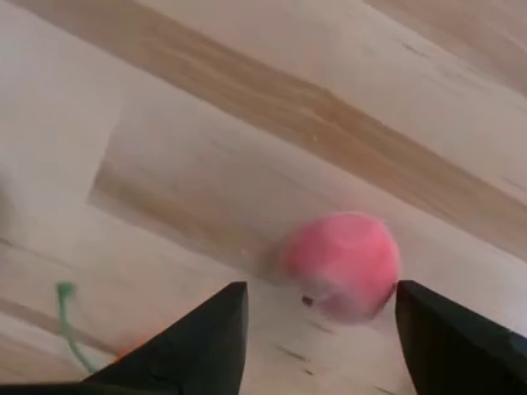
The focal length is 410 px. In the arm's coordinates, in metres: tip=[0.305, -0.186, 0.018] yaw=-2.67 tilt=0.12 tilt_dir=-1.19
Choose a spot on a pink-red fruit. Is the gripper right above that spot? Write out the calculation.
Pink-red fruit: at (343, 264)
Where the gripper would land: (323, 278)
Gap right in the picture ≈ 0.005 m
Gap up in the picture ≈ 0.004 m
Picture right, in the arm's axes = (cos(yaw), sin(yaw)) = (cos(-2.67), sin(-2.67)) = (-0.891, -0.454)
Picture up, in the arm's axes = (-sin(yaw), cos(yaw)) = (0.454, -0.891)
Move = gap right × picture right + gap up × picture up = 0.005 × (-0.891, -0.454) + 0.004 × (0.454, -0.891) = (-0.003, -0.006) m
Goal = tip + move = (0.305, -0.186) + (-0.003, -0.006) = (0.302, -0.192) m
Distance to move = √((-0.003)² + (-0.006)²) = 0.007 m
Lined up (within 0.02 m)? 0.007 < 0.02, so yes
